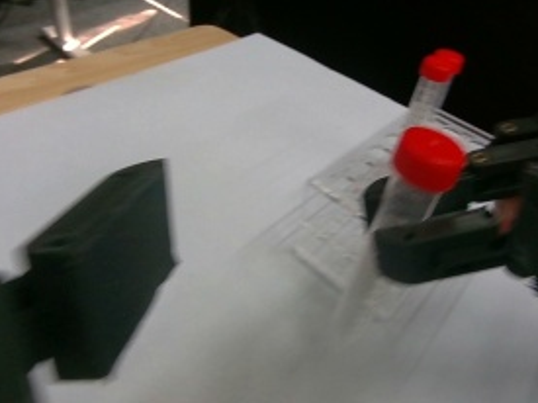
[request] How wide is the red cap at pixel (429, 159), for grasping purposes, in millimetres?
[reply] Best guess: 20 mm.
